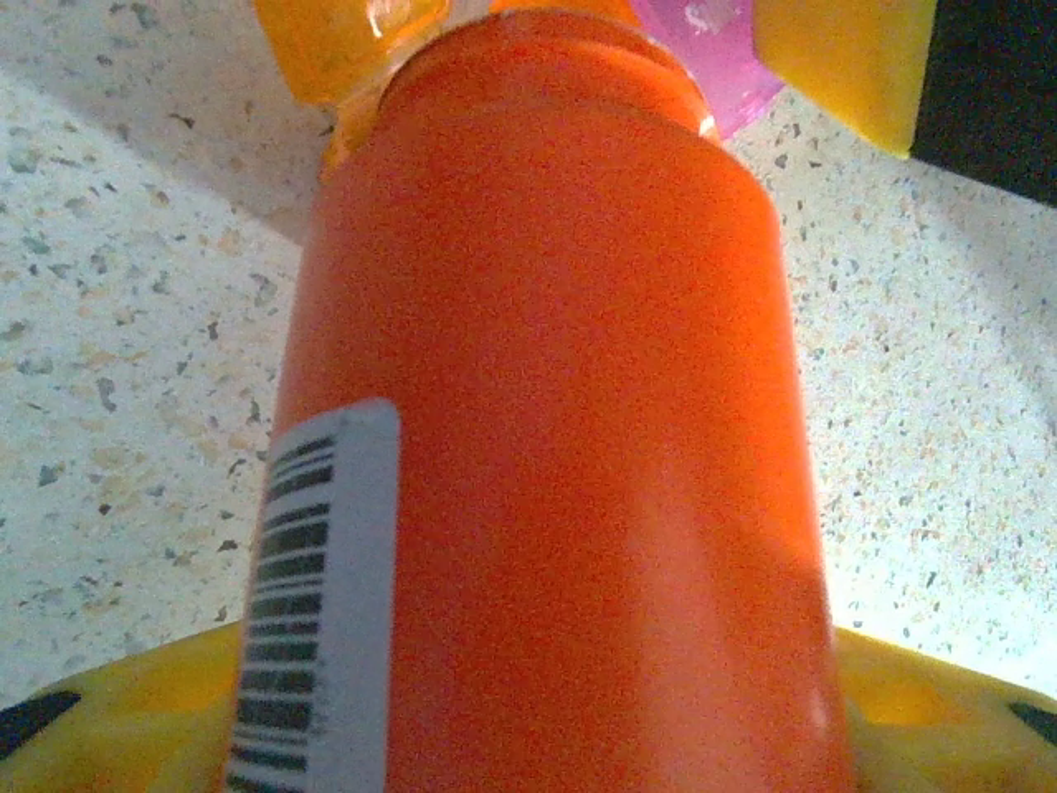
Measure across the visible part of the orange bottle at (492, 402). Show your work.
Real size ≈ 4.6 cm
Endpoints: (279, 402), (798, 402)
Apparent size = 798 - 279 = 519 px
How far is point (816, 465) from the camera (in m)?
0.162
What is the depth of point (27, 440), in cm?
9.0
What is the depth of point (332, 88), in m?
0.089
